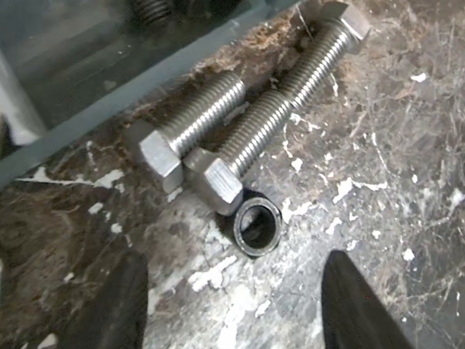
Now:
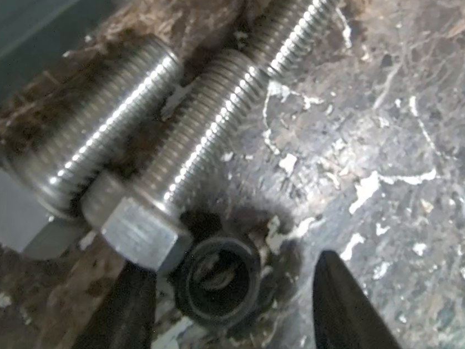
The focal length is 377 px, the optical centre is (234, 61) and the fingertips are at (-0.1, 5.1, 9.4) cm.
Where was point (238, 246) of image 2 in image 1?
[271, 207]
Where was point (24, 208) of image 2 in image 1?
[165, 154]
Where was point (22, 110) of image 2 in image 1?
[142, 107]
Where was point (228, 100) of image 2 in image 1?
[272, 117]
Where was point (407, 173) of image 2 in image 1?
[369, 182]
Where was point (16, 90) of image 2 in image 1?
[142, 95]
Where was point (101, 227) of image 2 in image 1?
[203, 173]
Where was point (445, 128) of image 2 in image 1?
[393, 156]
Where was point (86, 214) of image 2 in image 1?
[190, 167]
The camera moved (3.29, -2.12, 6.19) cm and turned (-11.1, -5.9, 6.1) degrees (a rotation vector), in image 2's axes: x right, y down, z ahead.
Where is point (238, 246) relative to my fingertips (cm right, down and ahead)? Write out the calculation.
Same point in image 1: (271, 207)
Lens distortion: small
Corrected for the turn = (271, 207) rotated by (11.1, 5.9, -6.1) degrees = (319, 123)
Disparity in y = 123 − 246 = -123 px
Pixels from centre = 123 − 61 = 62 px
Depth = (focal length × move down − pixels from centre × move ahead) / disparity = (377 × (-2.12) − 62 × 6.19) / (-123) = (-799.24 − 383.78) / (-123) = -1183.02 / (-123) = 9.6 cm
Right of the camera ≈ 0.1 cm
Down from the camera ≈ 4.4 cm
Offset = (right, down, depth) − fingertips = (0.1, 4.4, 9.6) − (-0.1, 5.1, 9.4) = (0.2, -0.7, 0.2) cm
Between the fingers? yes
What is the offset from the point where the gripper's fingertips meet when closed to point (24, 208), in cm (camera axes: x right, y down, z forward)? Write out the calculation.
Same point in image 1: (165, 154)
Lens distortion: small
Corrected for the turn = (165, 154) rotated by (11.1, 5.9, -6.1) degrees = (212, 83)
Disparity in x = 212 − 24 = 188 px
Pixels from centre = 212 − 234 = -22 px
Depth = (focal length × move right − pixels from centre × move ahead) / disparity = (377 × 3.29 − (-22) × 6.19) / 188 = (1240.33 − (-136.18)) / 188 = 1376.51 / 188 = 7.3 cm
Right of the camera ≈ -4.1 cm
Down from the camera ≈ 2.7 cm
Offset = (right, down, depth) − fingertips = (-4.1, 2.7, 7.3) − (-0.1, 5.1, 9.4) = (-4.0, -2.4, -2.1) cm
Between the fingers? no
